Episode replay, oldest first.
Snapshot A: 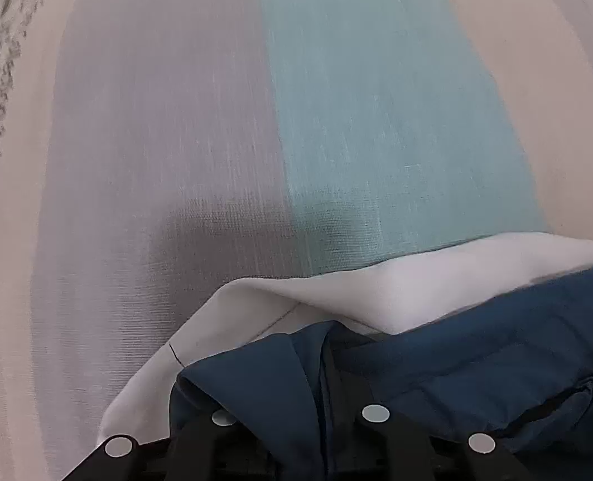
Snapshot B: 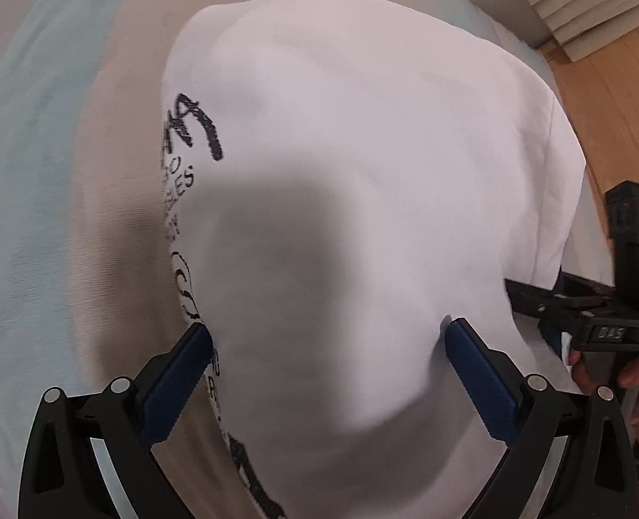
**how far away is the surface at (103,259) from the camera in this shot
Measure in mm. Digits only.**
118

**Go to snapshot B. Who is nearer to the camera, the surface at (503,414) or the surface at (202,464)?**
surface at (503,414)

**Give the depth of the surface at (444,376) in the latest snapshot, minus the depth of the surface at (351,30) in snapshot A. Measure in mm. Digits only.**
-78

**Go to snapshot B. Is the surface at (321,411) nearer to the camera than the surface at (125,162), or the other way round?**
surface at (321,411)

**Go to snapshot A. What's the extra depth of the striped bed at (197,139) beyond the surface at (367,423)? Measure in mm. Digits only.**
90

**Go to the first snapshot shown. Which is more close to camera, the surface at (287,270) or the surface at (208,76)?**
surface at (287,270)

